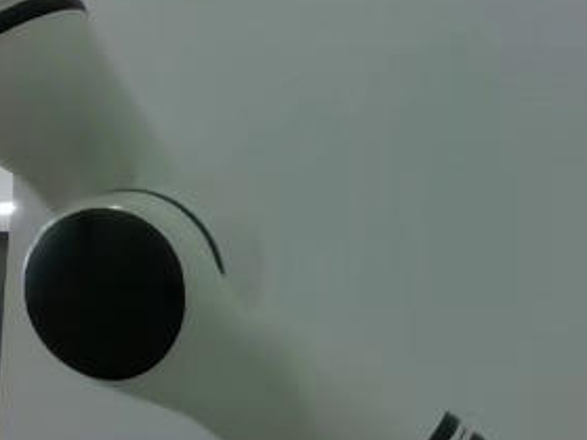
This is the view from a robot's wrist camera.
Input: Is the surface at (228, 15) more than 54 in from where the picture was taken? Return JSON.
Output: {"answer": false}
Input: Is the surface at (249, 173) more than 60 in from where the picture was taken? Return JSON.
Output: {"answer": false}
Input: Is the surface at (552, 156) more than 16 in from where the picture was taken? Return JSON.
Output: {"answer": true}
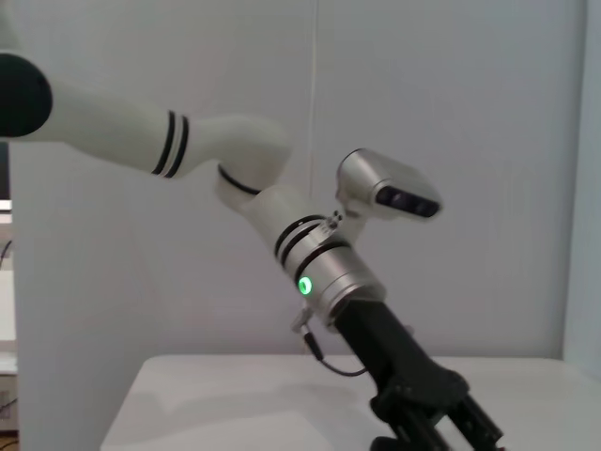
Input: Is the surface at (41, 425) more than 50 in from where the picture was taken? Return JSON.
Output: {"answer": false}
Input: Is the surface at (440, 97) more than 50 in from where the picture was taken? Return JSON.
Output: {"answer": false}
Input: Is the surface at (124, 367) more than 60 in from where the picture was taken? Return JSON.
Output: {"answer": false}
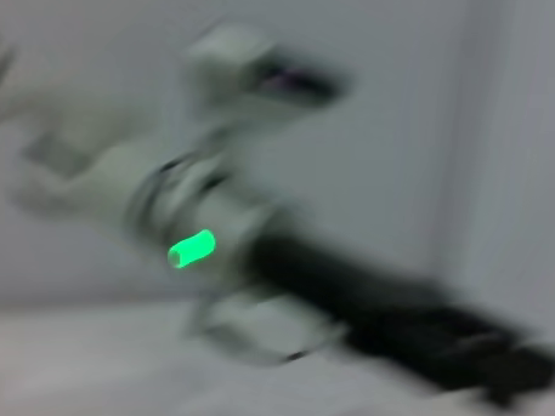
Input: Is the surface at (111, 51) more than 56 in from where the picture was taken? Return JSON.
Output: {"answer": false}
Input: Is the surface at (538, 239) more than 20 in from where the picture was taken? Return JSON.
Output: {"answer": true}
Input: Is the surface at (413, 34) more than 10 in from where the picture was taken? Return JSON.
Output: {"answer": true}
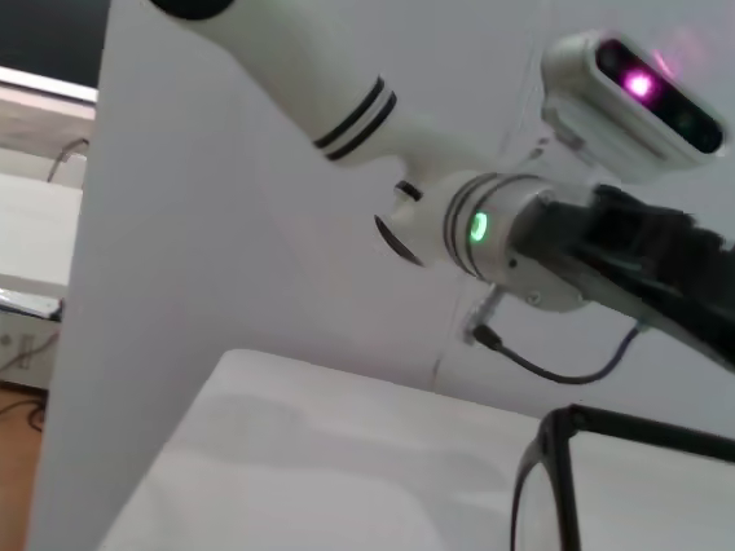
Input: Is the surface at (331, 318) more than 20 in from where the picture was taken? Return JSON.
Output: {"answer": true}
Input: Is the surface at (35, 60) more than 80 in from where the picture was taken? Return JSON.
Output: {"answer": true}
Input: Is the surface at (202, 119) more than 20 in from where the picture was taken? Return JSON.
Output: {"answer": true}
